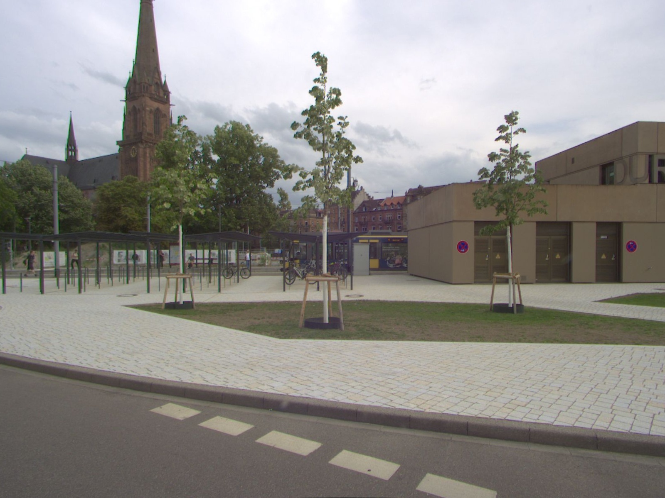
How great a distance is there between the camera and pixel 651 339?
771 cm

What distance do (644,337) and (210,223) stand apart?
61419 mm

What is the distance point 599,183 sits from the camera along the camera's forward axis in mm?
21864

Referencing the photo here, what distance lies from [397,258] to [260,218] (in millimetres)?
33231

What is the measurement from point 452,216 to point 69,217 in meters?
74.8

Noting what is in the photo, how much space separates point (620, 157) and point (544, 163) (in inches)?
274

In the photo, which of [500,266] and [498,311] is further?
[500,266]

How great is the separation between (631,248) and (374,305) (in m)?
13.8

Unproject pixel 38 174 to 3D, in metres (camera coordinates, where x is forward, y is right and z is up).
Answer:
(68.59, -48.05, 11.75)

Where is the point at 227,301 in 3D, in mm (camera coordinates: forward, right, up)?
(15126, -3868, -1874)

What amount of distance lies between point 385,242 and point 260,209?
112 feet

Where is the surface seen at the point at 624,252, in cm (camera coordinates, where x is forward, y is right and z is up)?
(1912, 1397, -19)

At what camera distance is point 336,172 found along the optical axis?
30.5 ft

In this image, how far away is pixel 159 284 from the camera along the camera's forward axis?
2148cm

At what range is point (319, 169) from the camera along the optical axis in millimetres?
9819

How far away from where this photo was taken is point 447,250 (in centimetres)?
1950

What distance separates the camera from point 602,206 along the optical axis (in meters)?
19.1

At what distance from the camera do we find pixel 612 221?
19.1 meters

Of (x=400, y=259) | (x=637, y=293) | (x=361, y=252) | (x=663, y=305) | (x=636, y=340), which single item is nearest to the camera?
(x=636, y=340)

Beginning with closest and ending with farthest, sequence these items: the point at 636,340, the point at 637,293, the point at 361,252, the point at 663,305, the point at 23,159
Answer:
the point at 636,340, the point at 663,305, the point at 637,293, the point at 361,252, the point at 23,159

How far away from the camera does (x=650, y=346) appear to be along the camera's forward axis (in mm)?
7094

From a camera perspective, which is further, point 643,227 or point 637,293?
point 643,227

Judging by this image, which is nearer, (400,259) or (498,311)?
(498,311)
